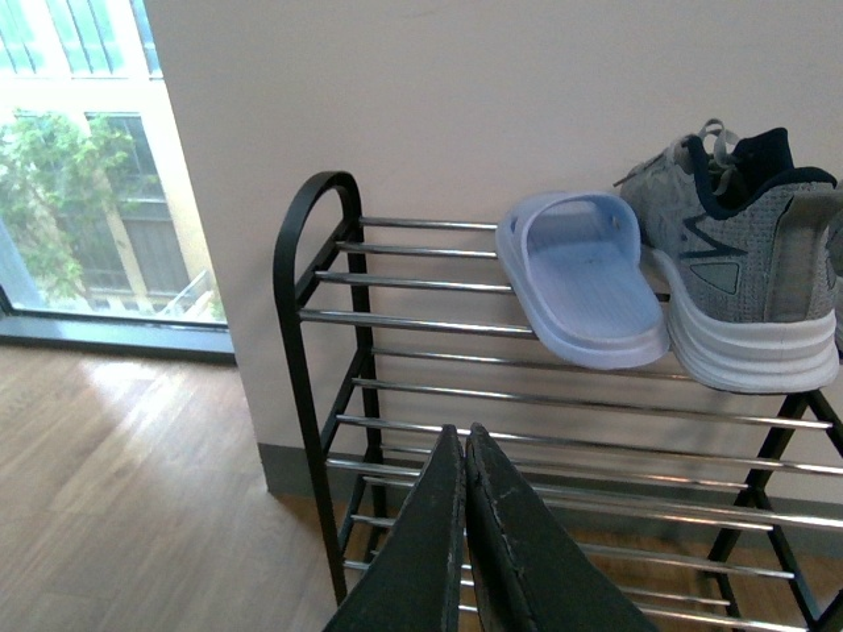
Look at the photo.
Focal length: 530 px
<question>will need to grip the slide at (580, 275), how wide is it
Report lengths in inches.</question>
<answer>It measures about 3.6in.</answer>
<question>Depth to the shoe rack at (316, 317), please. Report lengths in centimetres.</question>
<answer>Somewhere near 38.2cm.</answer>
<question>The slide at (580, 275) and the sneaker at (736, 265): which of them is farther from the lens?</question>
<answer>The slide is the more distant one.</answer>
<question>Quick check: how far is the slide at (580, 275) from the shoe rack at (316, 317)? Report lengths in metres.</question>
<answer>I get 0.195m.</answer>
